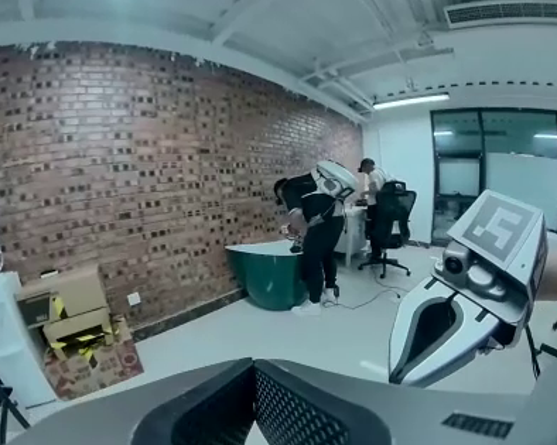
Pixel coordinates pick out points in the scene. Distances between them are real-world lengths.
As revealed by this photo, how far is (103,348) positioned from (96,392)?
0.347 metres

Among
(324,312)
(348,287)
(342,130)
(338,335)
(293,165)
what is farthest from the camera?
(342,130)

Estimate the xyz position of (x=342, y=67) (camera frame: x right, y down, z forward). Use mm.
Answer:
(918, -2161, 2632)

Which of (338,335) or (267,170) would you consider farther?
(267,170)

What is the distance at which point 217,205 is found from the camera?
6.531ft

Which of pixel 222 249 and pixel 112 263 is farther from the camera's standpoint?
pixel 222 249

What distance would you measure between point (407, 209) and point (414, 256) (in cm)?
136.4

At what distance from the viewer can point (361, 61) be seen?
231.0 cm

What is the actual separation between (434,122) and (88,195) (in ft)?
17.933

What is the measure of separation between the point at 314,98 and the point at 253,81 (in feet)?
3.949

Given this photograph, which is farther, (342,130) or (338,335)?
(342,130)

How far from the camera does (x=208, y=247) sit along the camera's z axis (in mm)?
1942

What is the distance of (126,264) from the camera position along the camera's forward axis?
1391 mm

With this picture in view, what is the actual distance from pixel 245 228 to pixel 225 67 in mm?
1733

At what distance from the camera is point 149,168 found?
59.34 inches

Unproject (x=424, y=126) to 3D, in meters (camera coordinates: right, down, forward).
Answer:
(2.941, -1.970, 3.778)

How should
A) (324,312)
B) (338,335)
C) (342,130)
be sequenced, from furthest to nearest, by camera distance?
(342,130) → (324,312) → (338,335)

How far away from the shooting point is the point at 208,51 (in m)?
1.798

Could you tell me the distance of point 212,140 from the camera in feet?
6.291

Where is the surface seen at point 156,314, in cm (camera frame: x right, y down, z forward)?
(-105.6, 78.8, 155.6)

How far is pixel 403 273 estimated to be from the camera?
276.2cm

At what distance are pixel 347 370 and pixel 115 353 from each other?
152.1cm

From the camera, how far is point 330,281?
208.4 centimetres
